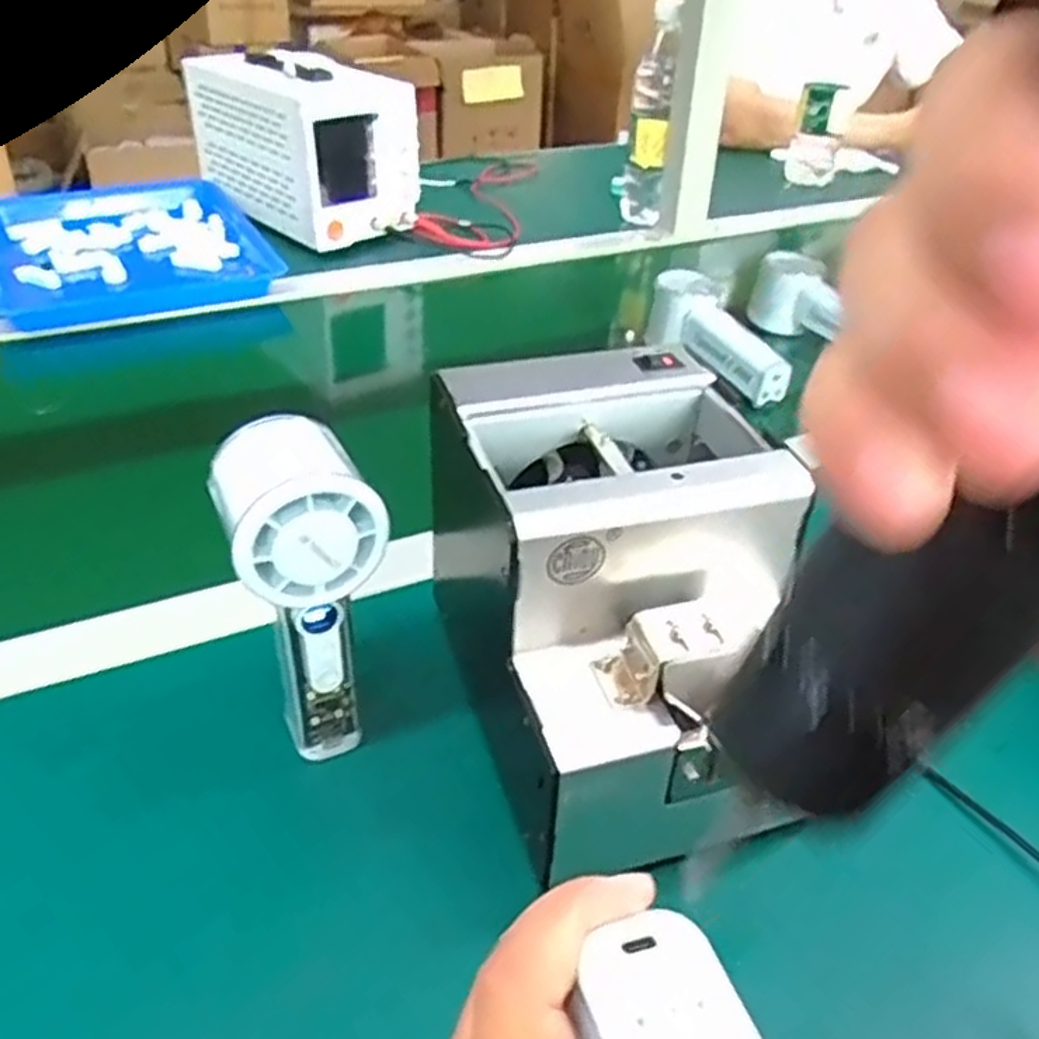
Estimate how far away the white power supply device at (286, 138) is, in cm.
102.1
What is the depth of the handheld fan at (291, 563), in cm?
39.2
